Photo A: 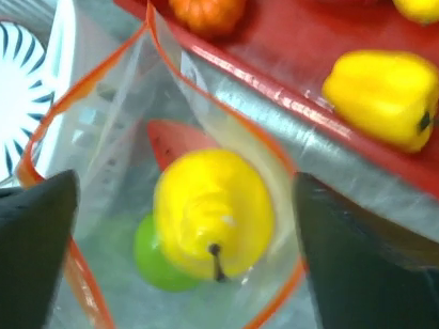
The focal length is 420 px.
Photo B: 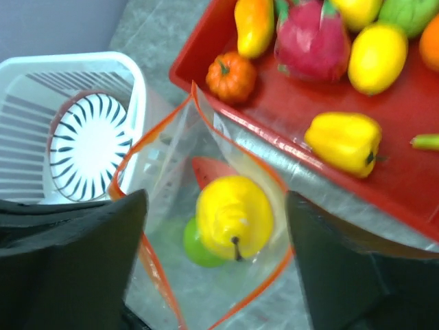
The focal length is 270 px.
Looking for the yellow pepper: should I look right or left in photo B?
Right.
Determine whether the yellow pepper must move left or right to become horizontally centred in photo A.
Left.
